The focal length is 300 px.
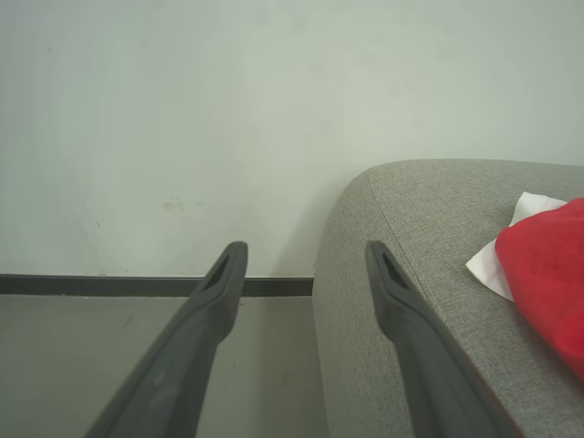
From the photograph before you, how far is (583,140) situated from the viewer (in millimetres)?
407

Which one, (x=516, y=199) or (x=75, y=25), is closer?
(x=516, y=199)

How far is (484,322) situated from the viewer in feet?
0.508

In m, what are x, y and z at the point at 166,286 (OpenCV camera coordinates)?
(-0.244, 0.131, 0.586)

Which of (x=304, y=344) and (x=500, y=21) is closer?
(x=500, y=21)

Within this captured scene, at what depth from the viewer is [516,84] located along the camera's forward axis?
1.223ft

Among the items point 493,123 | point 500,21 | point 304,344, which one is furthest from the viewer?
point 304,344

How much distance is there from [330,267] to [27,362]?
525mm

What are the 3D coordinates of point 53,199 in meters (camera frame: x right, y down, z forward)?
(-0.371, -0.030, 0.482)

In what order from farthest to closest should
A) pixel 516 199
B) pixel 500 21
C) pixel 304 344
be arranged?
1. pixel 304 344
2. pixel 500 21
3. pixel 516 199

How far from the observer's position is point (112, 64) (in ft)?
1.240

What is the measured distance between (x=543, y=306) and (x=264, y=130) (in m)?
0.370

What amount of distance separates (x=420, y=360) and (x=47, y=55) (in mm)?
500

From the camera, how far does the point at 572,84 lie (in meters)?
0.368

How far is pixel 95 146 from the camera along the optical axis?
43.5 centimetres

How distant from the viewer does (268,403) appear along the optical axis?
439 millimetres

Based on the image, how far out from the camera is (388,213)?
0.273 meters

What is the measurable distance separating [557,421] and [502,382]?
2.5cm

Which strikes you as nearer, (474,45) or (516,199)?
(516,199)

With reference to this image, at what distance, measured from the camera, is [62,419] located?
41.0cm

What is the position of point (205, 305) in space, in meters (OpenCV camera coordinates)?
(-0.023, 0.023, 0.078)

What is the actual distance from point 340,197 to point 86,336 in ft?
1.666

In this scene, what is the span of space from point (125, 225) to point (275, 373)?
1.154 feet
